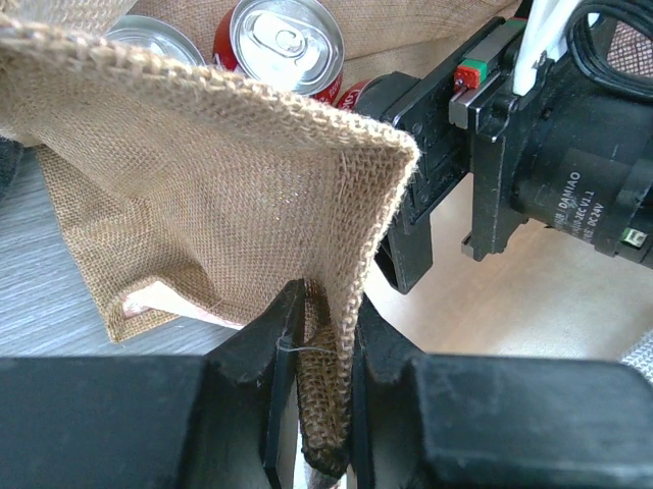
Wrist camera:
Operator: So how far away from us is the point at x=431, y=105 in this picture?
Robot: about 117 millimeters
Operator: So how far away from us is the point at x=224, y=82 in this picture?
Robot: about 79 millimeters
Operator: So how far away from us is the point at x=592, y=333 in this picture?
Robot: about 378 millimeters
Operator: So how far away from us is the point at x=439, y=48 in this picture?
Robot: about 341 millimeters
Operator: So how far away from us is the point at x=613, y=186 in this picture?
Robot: about 123 millimeters
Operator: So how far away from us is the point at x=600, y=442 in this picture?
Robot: about 30 millimeters
